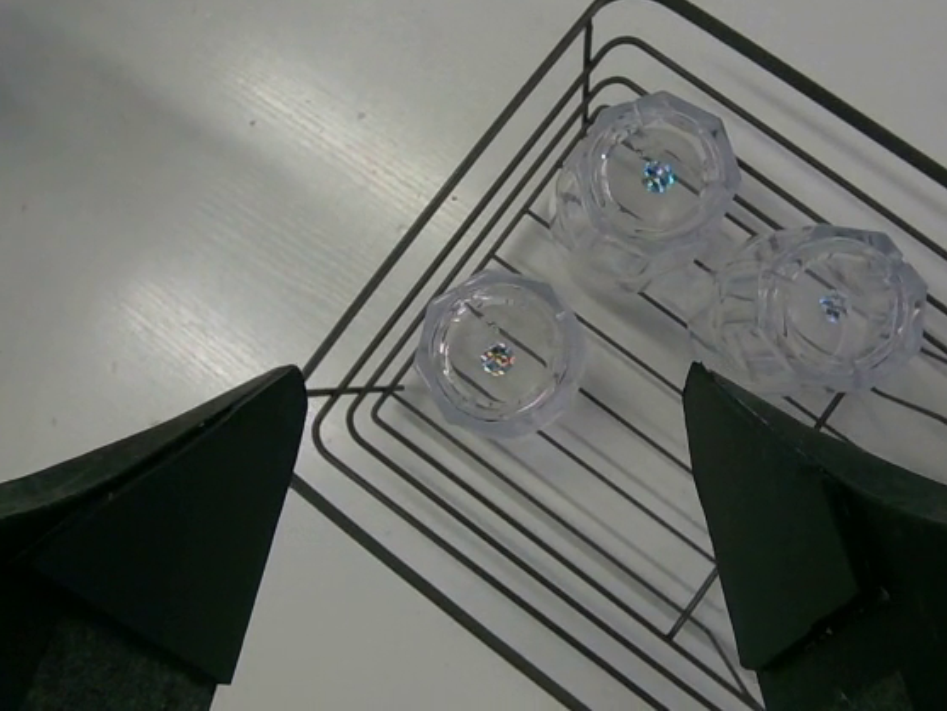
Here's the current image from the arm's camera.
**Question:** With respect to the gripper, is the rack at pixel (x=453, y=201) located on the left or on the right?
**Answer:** left

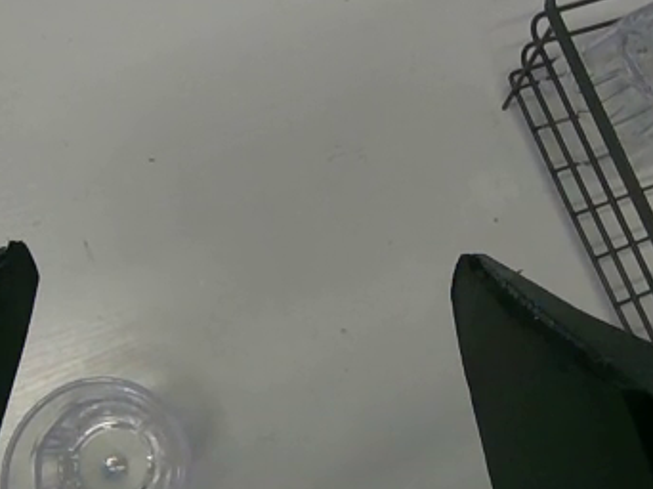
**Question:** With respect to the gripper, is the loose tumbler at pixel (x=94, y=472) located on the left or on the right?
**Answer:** left

